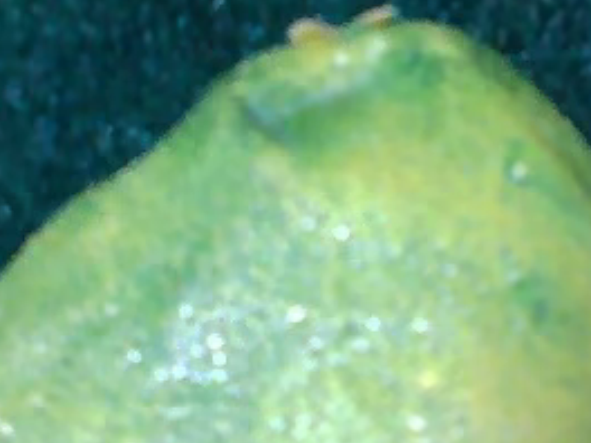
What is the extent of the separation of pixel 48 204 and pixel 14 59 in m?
0.015

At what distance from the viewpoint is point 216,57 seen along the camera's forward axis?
0.129 meters

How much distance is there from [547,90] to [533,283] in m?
0.055

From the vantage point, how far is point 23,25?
12.8cm

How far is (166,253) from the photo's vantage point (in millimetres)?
82

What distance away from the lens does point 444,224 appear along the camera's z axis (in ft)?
0.261

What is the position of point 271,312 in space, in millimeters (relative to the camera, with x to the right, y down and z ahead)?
(-1, 5, 78)

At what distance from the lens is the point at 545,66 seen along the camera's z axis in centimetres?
12.9

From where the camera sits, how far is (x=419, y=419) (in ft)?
0.245

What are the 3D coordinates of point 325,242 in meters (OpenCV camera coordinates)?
(0.002, 0.001, 0.079)

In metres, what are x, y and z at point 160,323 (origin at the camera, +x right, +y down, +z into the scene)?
(-0.008, 0.006, 0.080)

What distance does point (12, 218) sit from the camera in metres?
0.133

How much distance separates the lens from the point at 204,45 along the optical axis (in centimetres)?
12.9

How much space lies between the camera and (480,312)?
0.077 metres
